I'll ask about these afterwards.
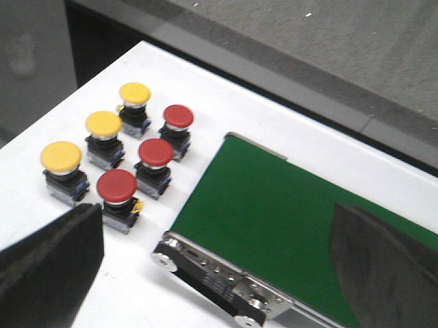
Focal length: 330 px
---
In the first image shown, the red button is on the left.
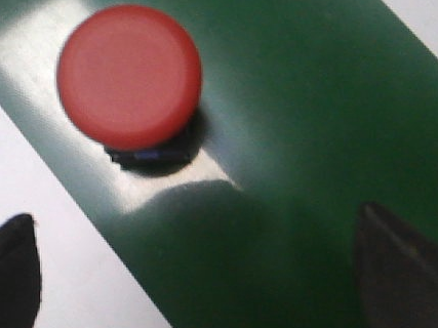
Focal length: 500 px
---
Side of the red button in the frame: left.
